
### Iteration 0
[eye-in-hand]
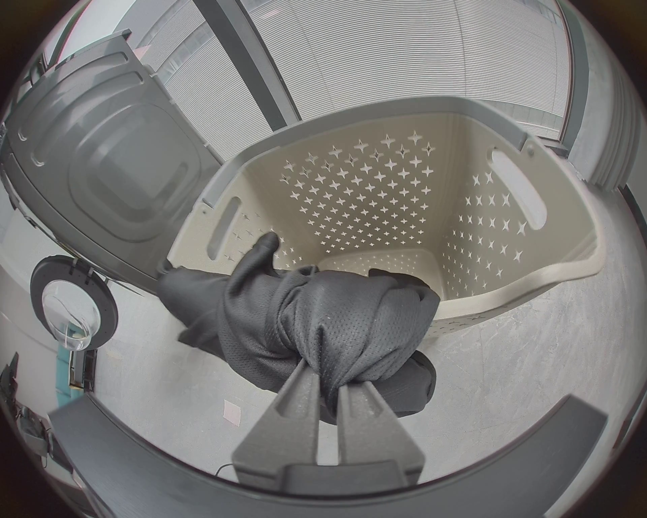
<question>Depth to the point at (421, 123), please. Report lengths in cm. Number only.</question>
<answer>17.6</answer>
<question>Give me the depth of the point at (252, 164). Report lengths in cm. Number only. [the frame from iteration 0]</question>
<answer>24.9</answer>
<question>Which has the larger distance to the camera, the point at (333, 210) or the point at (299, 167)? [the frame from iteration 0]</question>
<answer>point at (333, 210)</answer>

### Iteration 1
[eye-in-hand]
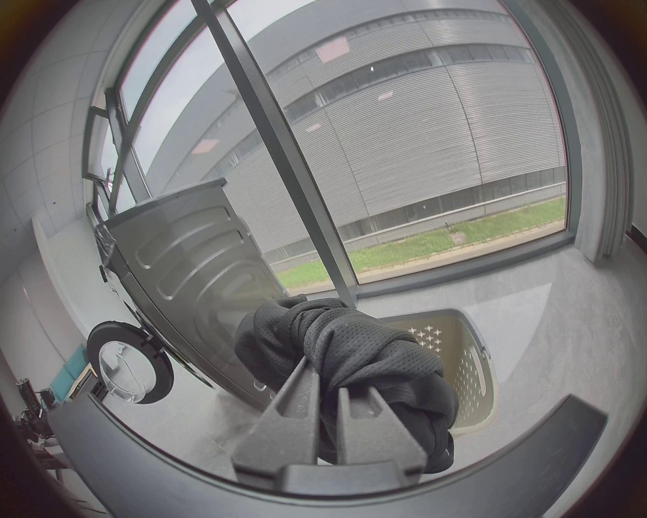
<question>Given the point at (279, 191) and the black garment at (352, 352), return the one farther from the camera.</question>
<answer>point at (279, 191)</answer>

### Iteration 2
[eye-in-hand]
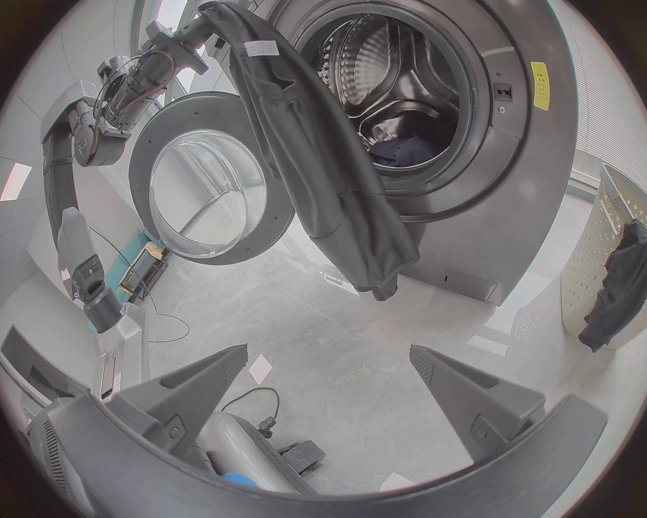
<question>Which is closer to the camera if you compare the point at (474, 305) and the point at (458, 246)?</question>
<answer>point at (458, 246)</answer>
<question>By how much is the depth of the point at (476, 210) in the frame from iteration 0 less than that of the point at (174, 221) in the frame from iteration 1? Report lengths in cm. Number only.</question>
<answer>15.0</answer>
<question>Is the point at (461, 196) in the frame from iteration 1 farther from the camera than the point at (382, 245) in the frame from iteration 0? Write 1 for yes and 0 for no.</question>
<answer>1</answer>
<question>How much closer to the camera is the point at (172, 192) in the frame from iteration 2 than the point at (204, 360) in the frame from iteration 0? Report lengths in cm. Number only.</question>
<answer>14.8</answer>
